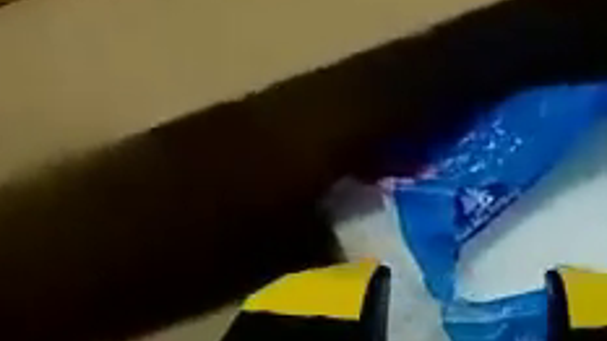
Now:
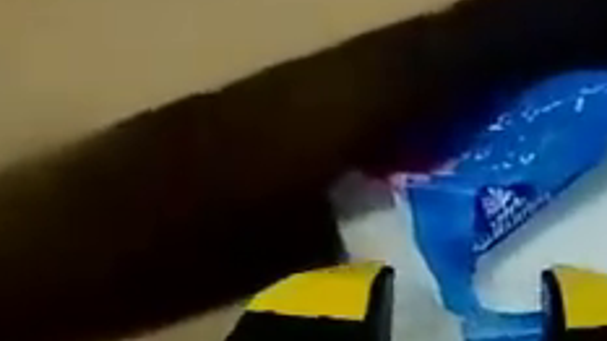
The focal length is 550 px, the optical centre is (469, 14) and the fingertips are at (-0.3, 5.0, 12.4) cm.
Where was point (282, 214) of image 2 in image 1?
[275, 218]
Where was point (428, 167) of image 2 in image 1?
[414, 172]
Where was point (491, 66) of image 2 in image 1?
[465, 84]
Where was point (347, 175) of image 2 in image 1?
[340, 182]
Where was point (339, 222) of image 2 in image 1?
[335, 224]
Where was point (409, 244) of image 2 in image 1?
[398, 241]
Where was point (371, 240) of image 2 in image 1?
[364, 239]
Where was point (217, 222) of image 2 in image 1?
[220, 225]
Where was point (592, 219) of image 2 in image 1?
[559, 212]
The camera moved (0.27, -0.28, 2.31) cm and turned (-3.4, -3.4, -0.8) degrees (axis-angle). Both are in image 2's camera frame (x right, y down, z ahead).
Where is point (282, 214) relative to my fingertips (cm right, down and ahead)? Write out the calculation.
Same point in image 1: (275, 218)
Lens distortion: significant, but it mostly cancels in the depth
Without the rotation = (275, 218) rotated by (3.4, 3.4, 0.8) degrees = (312, 176)
Shift in y = 176 − 214 = -38 px
Pixels from centre = 176 − 14 = 162 px
Depth = (focal length × move down − pixels from centre × move ahead) / shift = (550 × (-0.28) − 162 × 2.31) / (-38) = (-154 − 374.22) / (-38) = -528.22 / (-38) = 13.9 cm
Right of the camera ≈ -5.2 cm
Down from the camera ≈ 5.6 cm
From the fingertips = (right, down, depth) − fingertips = (-5.2, 5.6, 13.9) − (-0.3, 5.0, 12.4) = (-4.9, 0.6, 1.5) cm
Between the fingers? maybe
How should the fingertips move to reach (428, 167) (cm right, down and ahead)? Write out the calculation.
Same point in image 1: (414, 172)
Lens distortion: small
Without the rotation = (414, 172) rotated by (3.4, 3.4, 0.8) degrees = (445, 136)
Shift in y = 136 − 167 = -31 px
Pixels from centre = 136 − 14 = 122 px
Depth = (focal length × move down − pixels from centre × move ahead) / shift = (550 × (-0.28) − 122 × 2.31) / (-31) = (-154 − 281.82) / (-31) = -435.82 / (-31) = 14.1 cm
Right of the camera ≈ -1.1 cm
Down from the camera ≈ 4.1 cm
From the fingertips = (right, down, depth) − fingertips = (-1.1, 4.1, 14.1) − (-0.3, 5.0, 12.4) = (-0.8, -0.9, 1.7) cm
Between the fingers? no
